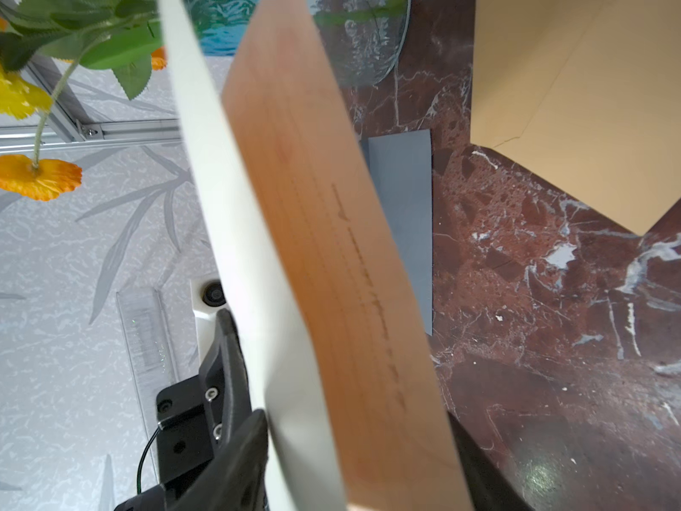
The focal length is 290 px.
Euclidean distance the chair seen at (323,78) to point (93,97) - can't see any chair
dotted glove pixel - no dotted glove in view
